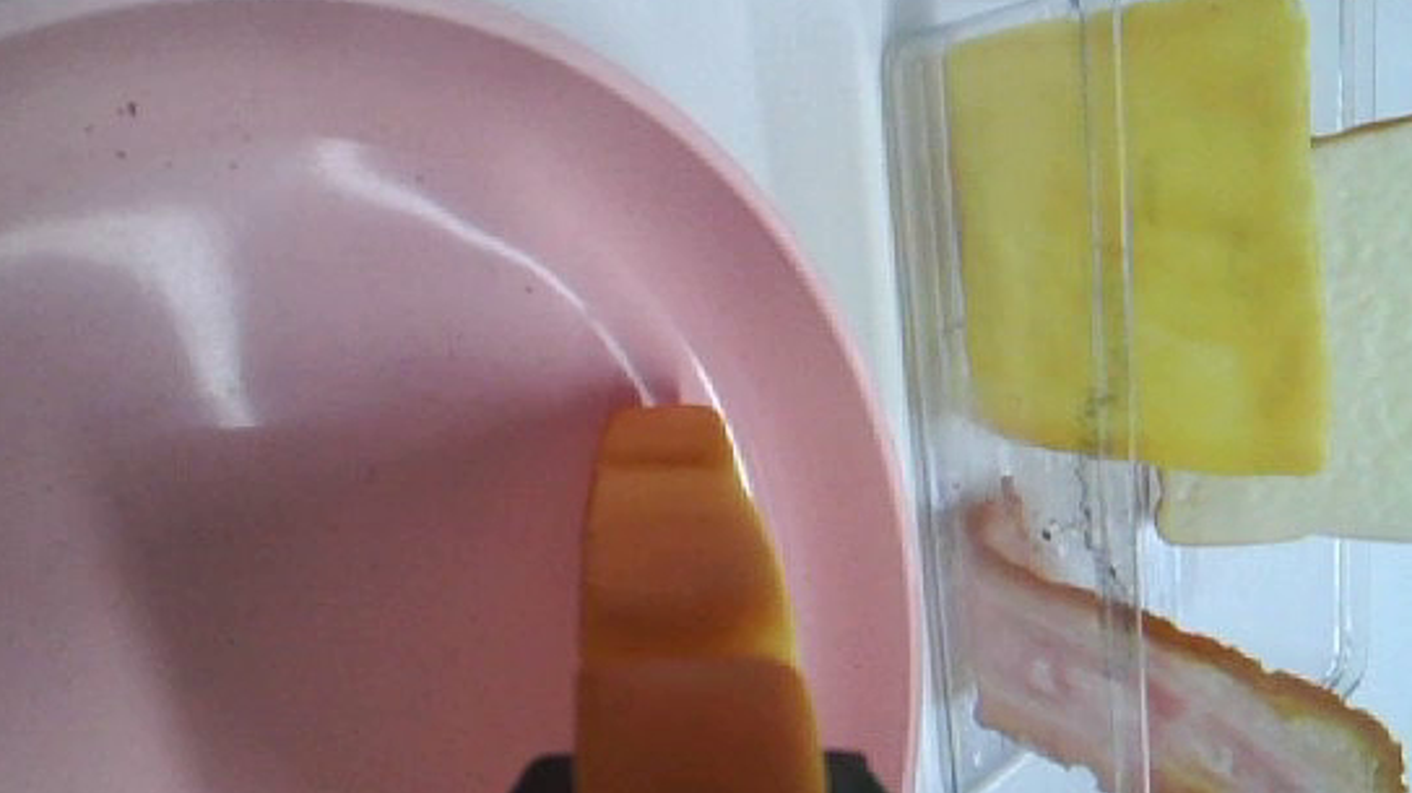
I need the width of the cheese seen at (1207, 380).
6.8 cm or so.

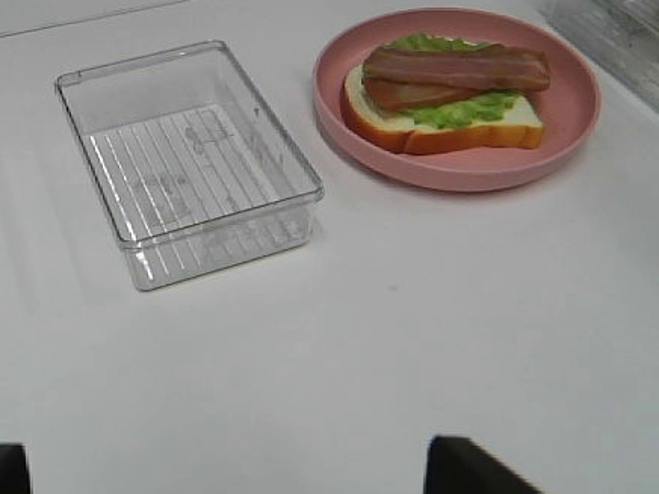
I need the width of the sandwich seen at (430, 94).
14.0 cm or so.

